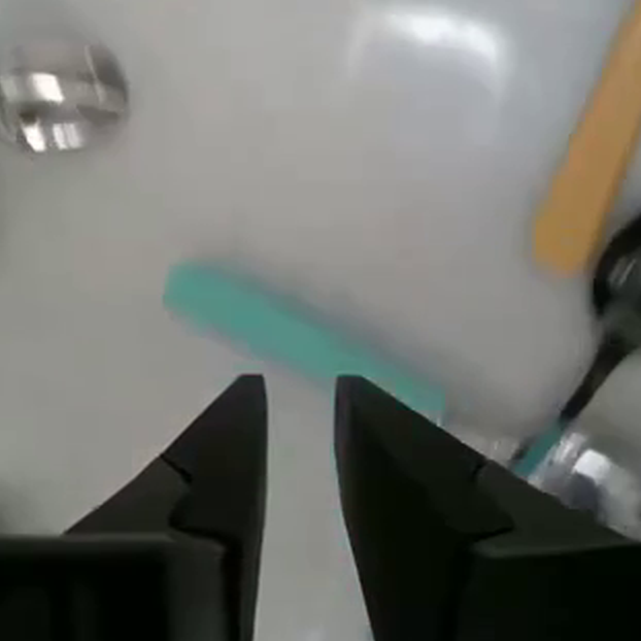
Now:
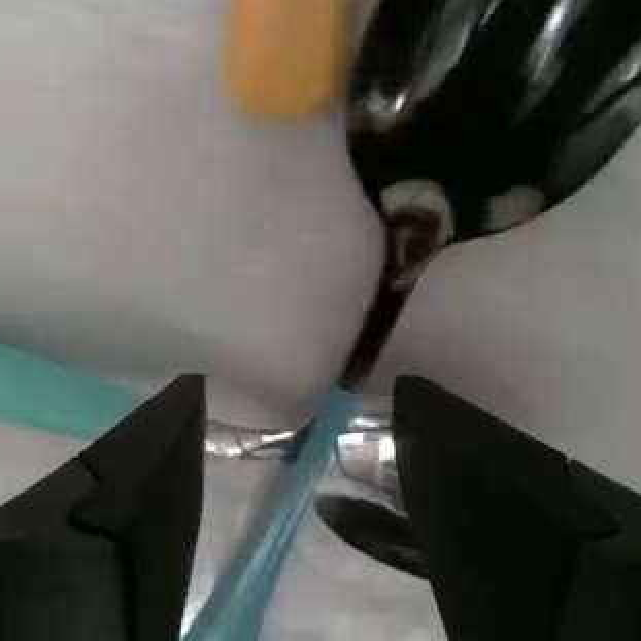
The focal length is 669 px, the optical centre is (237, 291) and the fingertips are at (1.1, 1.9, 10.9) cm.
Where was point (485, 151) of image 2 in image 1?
out of view
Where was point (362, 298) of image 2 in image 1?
[579, 374]
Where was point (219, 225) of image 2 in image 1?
[506, 315]
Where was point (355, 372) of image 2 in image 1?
[566, 416]
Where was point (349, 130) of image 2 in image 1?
[594, 280]
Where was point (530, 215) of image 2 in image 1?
out of view
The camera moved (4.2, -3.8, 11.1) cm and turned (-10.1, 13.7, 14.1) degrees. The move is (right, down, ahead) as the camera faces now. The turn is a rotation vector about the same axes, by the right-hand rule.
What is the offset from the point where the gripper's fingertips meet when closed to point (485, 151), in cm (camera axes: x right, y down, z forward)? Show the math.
In image 1: out of view, so can't triangulate
Depth ≈ 9.6 cm
Right of the camera = (x - centre x) * depth / focal length = (485 - 237) * 9.6 / 669 = 3.6 cm
Down from the camera = (y - centre y) * depth / focal length = (151 - 291) * 9.6 / 669 = -2.0 cm
Offset = (right, down, depth) - fingertips = (3.6, -2.0, 9.6) - (1.1, 1.9, 10.9) = (2.5, -3.9, -1.3) cm
Between the fingers? no
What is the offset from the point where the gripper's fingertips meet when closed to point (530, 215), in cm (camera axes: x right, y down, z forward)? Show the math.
In image 1: out of view, so can't triangulate
Depth ≈ 10.0 cm
Right of the camera = (x - centre x) * depth / focal length = (530 - 237) * 10.0 / 669 = 4.4 cm
Down from the camera = (y - centre y) * depth / focal length = (215 - 291) * 10.0 / 669 = -1.1 cm
Offset = (right, down, depth) - fingertips = (4.4, -1.1, 10.0) - (1.1, 1.9, 10.9) = (3.3, -3.0, -0.9) cm
Between the fingers? no
